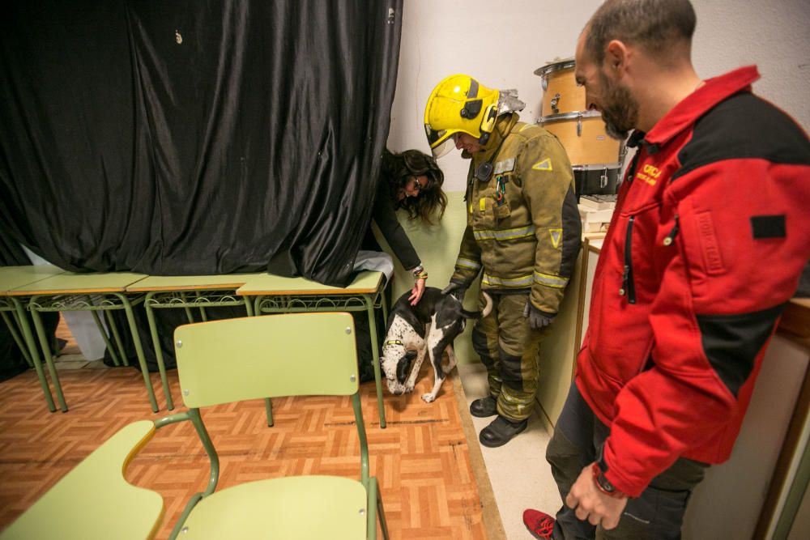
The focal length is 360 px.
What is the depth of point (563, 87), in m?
1.591
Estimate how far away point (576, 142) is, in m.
1.581
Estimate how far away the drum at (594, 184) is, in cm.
172.0
